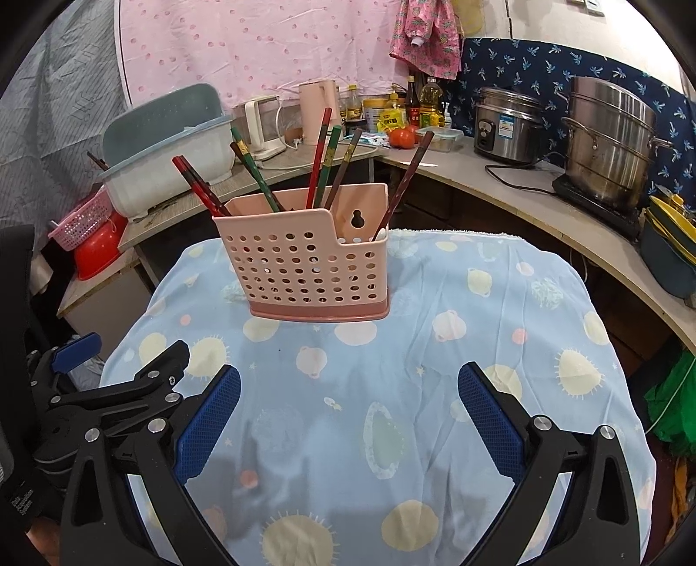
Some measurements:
From the viewpoint of this photo, the surface at 231,386 is 9.4 cm away.
For the surface at 122,281 versus the surface at 518,301, closer to the camera is the surface at 518,301.
The distance between the camera and the surface at 522,254 comes out to 35.7 cm.
In the real scene, the surface at 122,281 and the surface at 518,301 are separated by 88.2 cm, point to point.
A string stretched from the surface at 474,289 to the surface at 483,158 would measure 70.1 cm.
